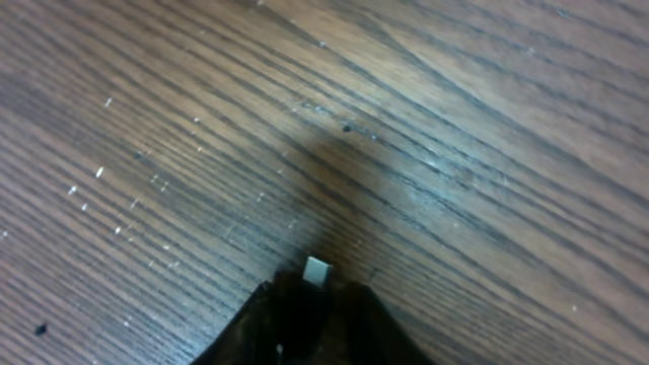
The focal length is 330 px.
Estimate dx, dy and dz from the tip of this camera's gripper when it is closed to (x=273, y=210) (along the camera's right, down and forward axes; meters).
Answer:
(-0.015, -0.026, 0.007)

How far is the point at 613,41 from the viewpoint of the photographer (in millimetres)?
96

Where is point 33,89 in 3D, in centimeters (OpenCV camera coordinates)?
(-9.6, -3.1, 10.9)

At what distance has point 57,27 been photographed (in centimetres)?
10.9

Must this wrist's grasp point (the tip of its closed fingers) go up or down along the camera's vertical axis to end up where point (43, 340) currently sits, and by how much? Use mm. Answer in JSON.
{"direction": "down", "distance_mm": 17}

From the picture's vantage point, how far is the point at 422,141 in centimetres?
9.9

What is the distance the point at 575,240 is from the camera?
9.5cm

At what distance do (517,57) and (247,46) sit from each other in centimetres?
8.3

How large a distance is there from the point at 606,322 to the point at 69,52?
18.7 centimetres

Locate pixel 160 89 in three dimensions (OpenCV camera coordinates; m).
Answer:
(-0.052, -0.029, 0.106)

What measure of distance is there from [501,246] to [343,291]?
0.160 ft

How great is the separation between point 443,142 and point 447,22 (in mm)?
37

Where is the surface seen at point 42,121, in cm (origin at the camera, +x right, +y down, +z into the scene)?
(-9.3, -2.0, 10.8)

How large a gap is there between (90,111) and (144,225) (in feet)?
0.138

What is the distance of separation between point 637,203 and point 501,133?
43mm

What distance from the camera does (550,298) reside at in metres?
0.095

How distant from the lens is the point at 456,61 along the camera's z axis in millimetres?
99

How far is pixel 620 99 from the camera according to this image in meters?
0.095

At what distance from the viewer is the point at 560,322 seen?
0.095 metres

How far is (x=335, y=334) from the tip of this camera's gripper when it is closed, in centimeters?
1.2

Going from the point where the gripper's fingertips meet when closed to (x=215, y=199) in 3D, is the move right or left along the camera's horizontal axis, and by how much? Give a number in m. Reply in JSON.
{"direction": "left", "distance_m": 0.033}

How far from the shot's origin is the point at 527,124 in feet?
0.319
